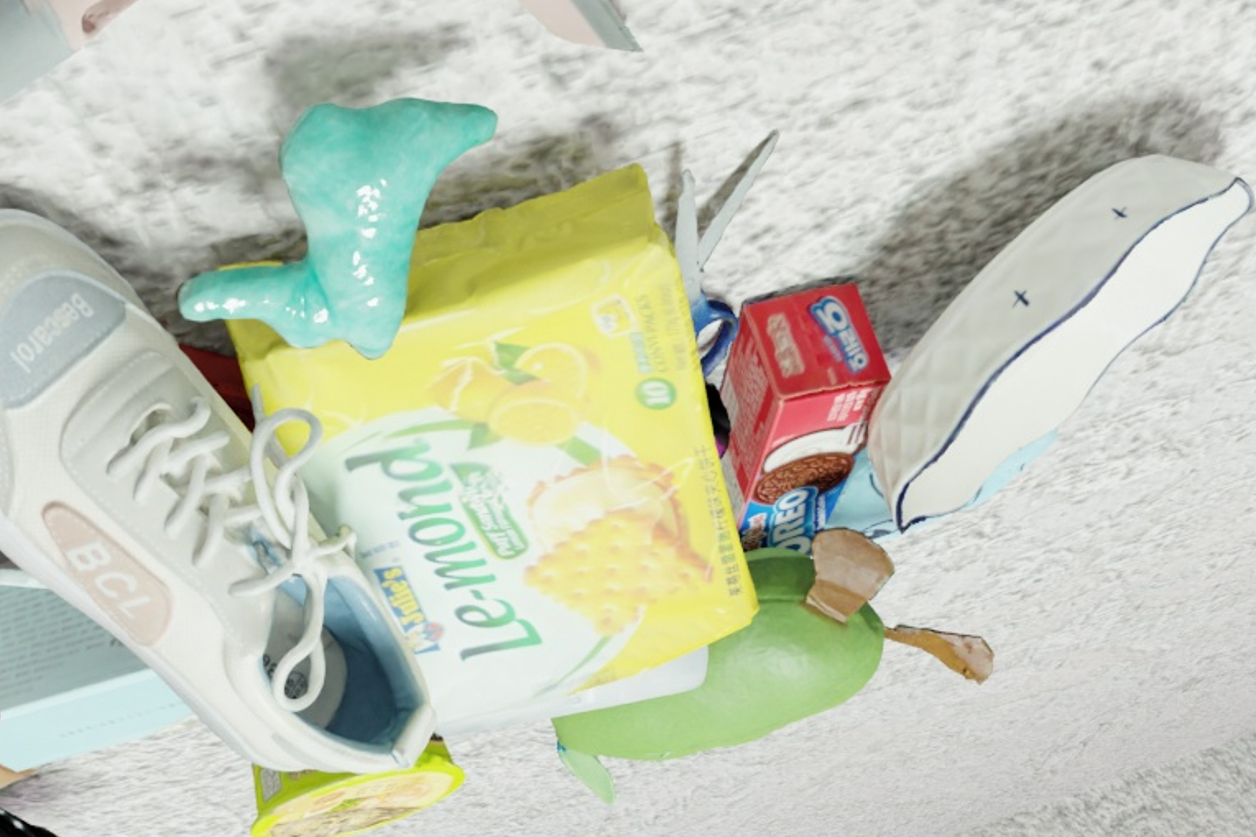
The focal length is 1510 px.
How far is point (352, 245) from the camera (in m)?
0.45
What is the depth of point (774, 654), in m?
0.76
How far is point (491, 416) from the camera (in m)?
0.56
